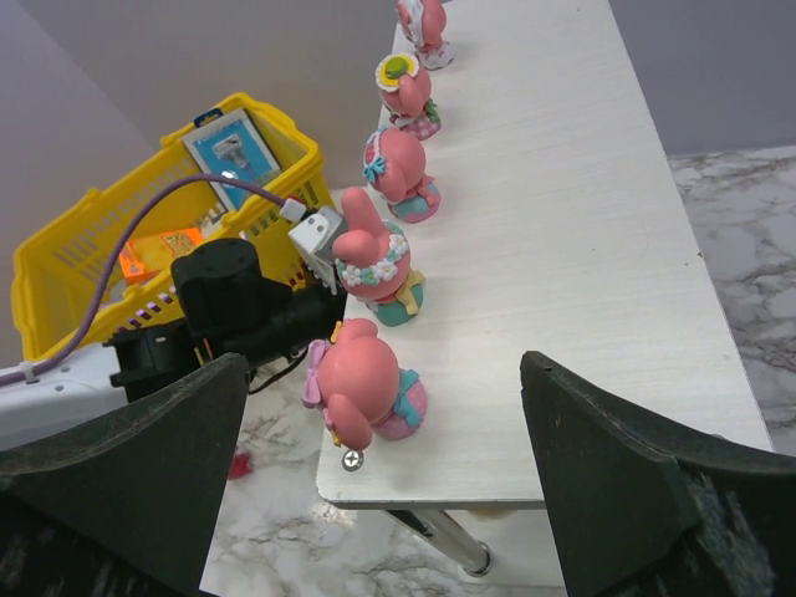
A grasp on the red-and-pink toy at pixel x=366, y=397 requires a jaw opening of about 1.6 in.
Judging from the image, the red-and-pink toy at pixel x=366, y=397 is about 2.4 in long.
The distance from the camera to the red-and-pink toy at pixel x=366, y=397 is 8.1 in.
